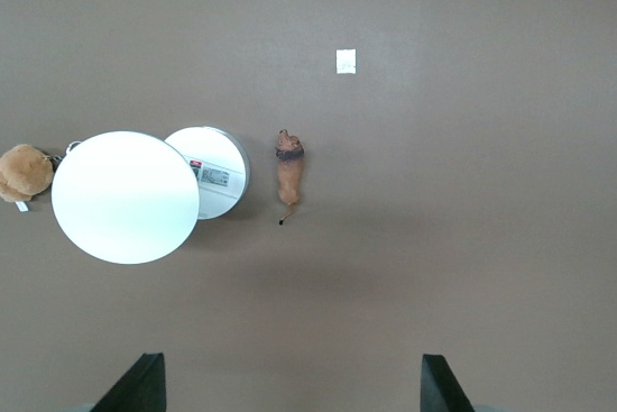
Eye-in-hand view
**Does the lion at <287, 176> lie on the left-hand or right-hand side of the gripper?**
left

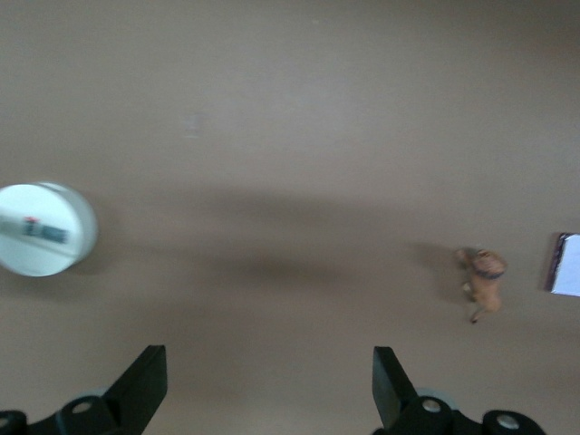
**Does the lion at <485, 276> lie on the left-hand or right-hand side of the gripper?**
right

